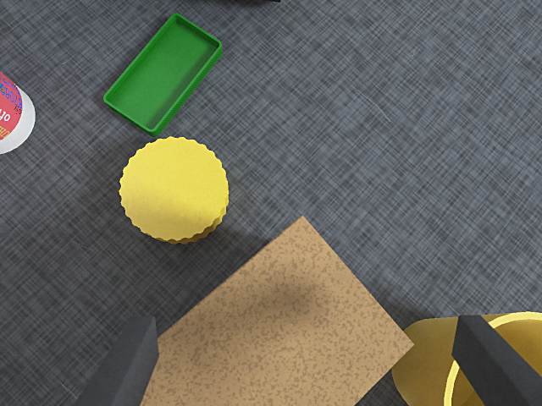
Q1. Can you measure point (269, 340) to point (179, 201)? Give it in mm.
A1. 111 millimeters

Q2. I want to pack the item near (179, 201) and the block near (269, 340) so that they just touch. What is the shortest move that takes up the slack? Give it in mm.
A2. 28 millimeters

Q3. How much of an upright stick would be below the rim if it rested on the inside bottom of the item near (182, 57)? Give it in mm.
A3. 8 millimeters

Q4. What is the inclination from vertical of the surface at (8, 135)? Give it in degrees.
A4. 1 deg

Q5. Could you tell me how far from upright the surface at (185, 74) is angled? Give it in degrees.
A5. 90 deg

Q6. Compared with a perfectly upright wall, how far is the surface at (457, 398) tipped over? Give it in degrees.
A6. 90 deg

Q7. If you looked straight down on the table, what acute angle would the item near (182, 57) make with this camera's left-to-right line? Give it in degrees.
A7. 56 deg

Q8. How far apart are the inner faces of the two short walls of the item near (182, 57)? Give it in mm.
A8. 74 millimeters

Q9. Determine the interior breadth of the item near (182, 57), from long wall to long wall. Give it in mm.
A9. 36 millimeters

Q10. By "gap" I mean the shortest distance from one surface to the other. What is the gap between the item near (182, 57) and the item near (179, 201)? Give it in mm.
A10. 13 millimeters

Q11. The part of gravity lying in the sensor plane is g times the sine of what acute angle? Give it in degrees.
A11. 12 deg

